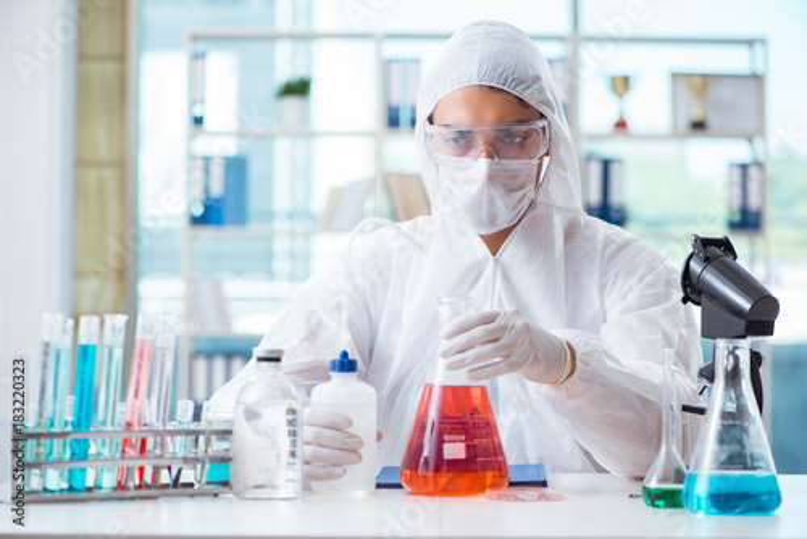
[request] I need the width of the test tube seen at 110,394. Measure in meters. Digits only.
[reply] 0.023
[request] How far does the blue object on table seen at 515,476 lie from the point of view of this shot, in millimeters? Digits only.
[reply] 1651
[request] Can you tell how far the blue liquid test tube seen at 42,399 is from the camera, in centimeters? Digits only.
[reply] 147.1
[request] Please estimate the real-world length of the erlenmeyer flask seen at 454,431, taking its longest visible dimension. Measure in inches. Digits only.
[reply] 8.5
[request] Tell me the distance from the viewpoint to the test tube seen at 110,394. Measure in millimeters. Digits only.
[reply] 1493
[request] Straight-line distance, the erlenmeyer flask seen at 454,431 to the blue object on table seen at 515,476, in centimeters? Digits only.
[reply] 17.1
